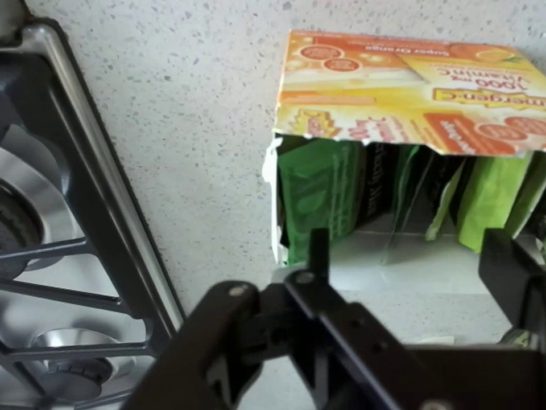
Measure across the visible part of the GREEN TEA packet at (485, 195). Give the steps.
Real size ≈ 2.2 cm
Edges: (465, 188), (512, 205)
Size in pixels = √((512 − 465)² + (205 − 188)²) = 50 px
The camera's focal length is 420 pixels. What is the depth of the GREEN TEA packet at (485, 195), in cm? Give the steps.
Depth = focal length × real size ÷ size in pixels = 420 × 2.2 ÷ 50 = 18.5 cm
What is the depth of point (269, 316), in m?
0.11
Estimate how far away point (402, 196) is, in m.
0.18
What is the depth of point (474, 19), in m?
0.25
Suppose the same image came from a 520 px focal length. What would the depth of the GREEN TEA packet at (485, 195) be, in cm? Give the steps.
Depth = focal length × real size ÷ size in pixels = 520 × 2.2 ÷ 50 = 22.9 cm
